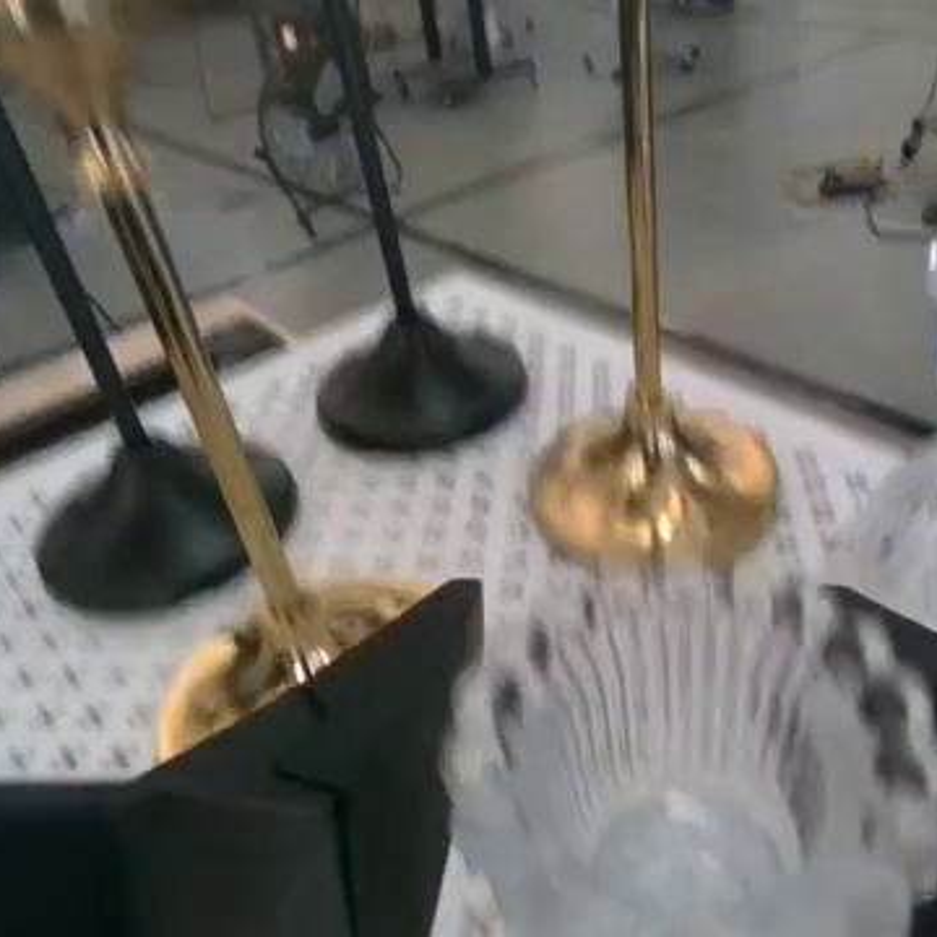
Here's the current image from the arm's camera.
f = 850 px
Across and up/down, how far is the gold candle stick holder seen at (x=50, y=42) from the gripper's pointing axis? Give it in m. 0.072 meters left and 0.069 meters up
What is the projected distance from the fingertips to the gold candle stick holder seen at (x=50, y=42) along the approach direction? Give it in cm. roughly 1.7 centimeters
